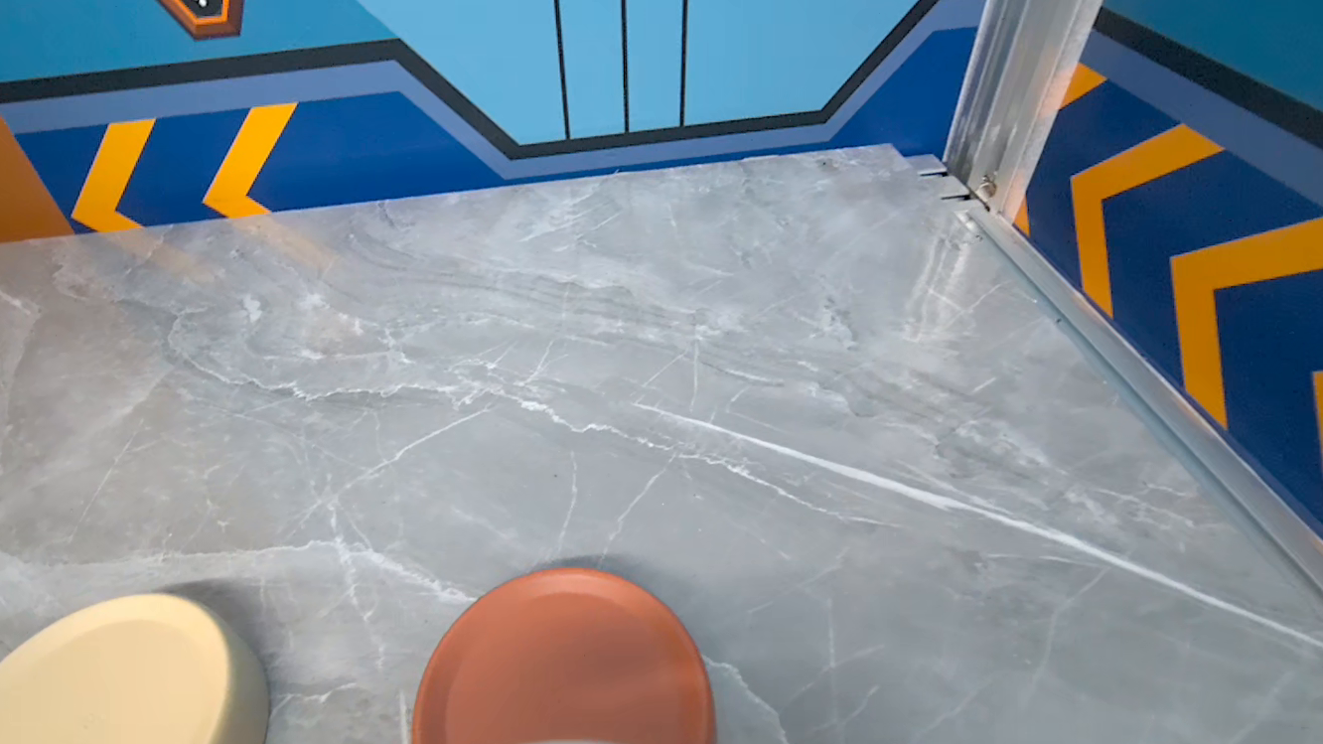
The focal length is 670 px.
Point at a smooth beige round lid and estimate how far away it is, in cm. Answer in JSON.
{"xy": [107, 731], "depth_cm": 18.5}
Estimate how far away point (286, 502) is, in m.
0.259
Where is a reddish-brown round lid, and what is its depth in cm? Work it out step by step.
Position in the image: (570, 657)
Opposite edges: (425, 674), (704, 670)
Span in the image = sqrt((704 - 425)^2 + (674 - 670)^2) = 279 px
Actual span ≈ 7.8 cm
Distance = focal length * actual span / span in the image = 670 * 7.8 / 279 = 18.7 cm
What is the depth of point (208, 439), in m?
0.285
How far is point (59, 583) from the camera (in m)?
0.240
